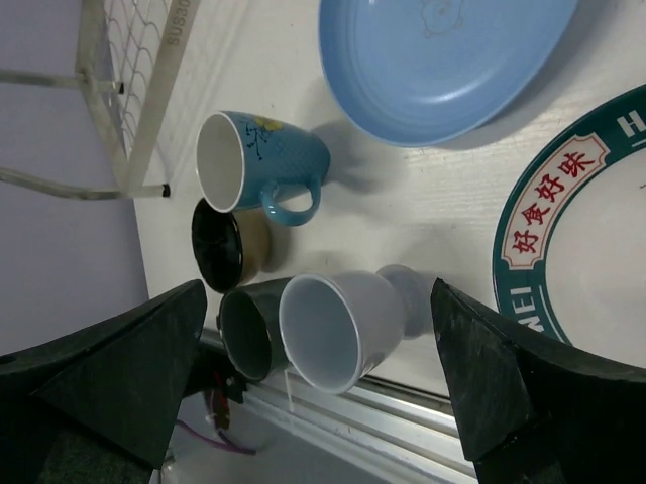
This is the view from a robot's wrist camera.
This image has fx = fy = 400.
> To push the light-blue plate seen at (420, 71) off the nearer of the photo's left and right edges, which side of it do I poke, left or right?
Left
> Gust hitting the light-blue plate seen at (420, 71) on its centre-facing side: would it move right or left in the photo?
Right
